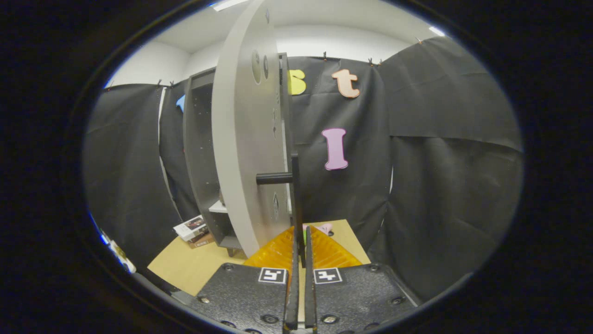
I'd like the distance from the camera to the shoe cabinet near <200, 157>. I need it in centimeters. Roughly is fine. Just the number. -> 48
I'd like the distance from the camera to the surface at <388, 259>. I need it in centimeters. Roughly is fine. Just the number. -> 95
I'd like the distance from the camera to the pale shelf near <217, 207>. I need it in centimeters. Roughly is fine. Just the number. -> 52
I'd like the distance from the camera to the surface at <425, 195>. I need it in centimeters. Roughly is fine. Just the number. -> 68
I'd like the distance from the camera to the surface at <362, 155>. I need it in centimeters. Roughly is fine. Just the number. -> 101
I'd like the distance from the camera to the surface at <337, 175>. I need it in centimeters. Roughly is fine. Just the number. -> 103
